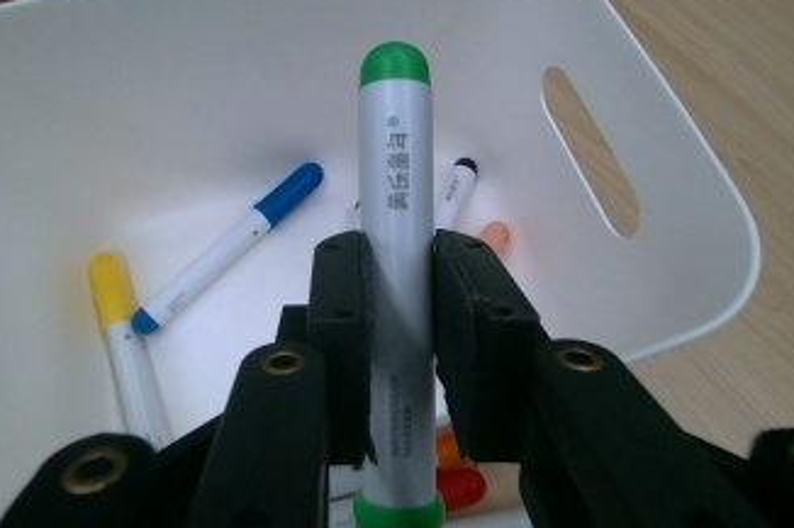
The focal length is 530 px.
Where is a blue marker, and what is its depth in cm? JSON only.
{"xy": [232, 242], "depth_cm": 29.3}
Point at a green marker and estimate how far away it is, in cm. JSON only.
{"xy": [393, 246], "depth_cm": 10.8}
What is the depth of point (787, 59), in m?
0.370
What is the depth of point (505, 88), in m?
0.260
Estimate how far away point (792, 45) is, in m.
0.376
